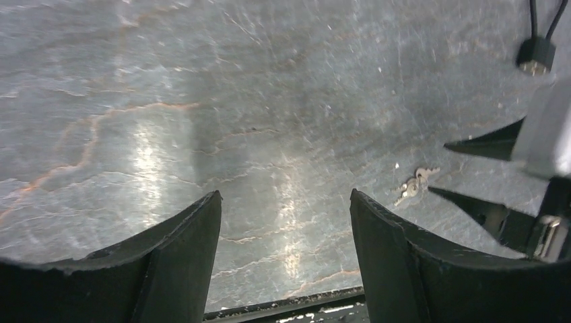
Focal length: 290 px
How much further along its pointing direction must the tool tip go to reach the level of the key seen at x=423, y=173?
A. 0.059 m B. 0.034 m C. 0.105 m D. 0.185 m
C

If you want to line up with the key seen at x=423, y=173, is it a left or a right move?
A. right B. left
A

